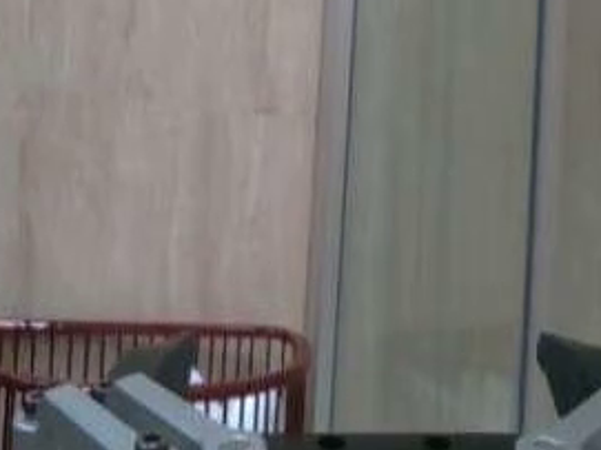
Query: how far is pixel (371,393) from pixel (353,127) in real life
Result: around 22.9 centimetres
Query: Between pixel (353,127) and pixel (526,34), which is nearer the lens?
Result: pixel (526,34)
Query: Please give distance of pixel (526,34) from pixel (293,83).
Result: around 34.0 centimetres
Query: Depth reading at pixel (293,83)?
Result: around 87.4 centimetres
